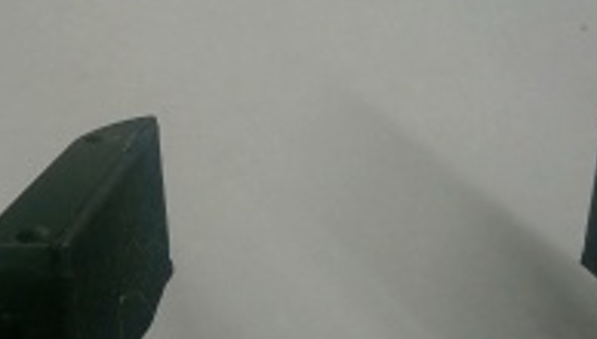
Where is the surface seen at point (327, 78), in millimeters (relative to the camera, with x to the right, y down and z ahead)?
(7, -22, 162)

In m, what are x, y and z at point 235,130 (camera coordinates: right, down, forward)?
(-0.015, -0.009, 0.165)

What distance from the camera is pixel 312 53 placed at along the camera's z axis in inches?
6.58

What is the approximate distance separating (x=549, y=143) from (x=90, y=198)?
3.75 inches

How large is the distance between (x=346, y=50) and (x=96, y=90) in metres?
0.071

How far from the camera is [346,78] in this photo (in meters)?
0.161

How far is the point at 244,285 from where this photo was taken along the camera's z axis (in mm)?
147

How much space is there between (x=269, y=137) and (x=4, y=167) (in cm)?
7.8

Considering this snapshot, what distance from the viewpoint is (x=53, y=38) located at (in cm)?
20.2

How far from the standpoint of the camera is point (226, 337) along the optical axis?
0.469 ft

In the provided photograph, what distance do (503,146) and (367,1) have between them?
0.053 metres

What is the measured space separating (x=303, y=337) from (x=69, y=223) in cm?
7.3

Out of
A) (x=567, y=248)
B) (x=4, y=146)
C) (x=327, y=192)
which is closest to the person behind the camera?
(x=567, y=248)

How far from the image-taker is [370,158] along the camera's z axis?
14.9 centimetres

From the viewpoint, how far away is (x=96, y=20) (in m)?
0.199

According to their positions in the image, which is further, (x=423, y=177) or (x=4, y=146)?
(x=4, y=146)

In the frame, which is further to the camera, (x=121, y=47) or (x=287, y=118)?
(x=121, y=47)

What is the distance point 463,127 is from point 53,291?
0.321ft

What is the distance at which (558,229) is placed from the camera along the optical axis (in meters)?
0.128

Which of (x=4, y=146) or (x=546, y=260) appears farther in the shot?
(x=4, y=146)

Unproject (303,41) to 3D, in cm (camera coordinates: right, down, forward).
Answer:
(0.1, -3.2, 16.9)

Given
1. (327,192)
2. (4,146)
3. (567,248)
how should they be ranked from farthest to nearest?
(4,146) → (327,192) → (567,248)

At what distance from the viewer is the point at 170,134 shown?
0.562ft
